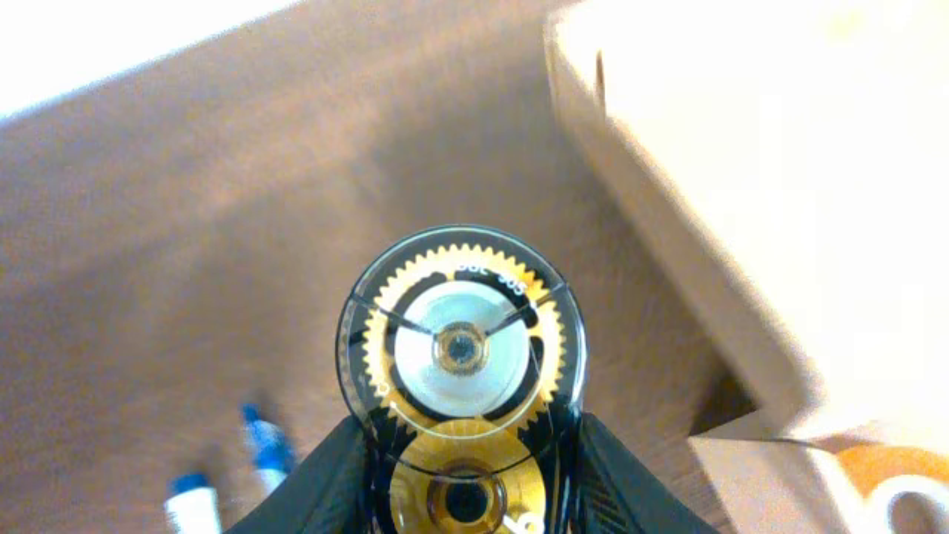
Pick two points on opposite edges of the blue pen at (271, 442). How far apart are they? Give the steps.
Real size ≈ 1.8 cm
Endpoints: (251, 451), (285, 437)
Apparent size = sqrt((285 - 251)^2 + (451 - 437)^2) = 37 px
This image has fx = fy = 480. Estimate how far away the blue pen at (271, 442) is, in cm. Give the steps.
Depth = focal length * real size / apparent size = 480 * 1.8 / 37 = 23.4 cm
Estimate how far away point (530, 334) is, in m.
0.095
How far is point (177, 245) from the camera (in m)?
0.294
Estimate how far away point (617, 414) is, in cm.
22.1
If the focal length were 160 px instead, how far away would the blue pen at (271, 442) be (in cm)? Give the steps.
Depth = focal length * real size / apparent size = 160 * 1.8 / 37 = 7.8 cm
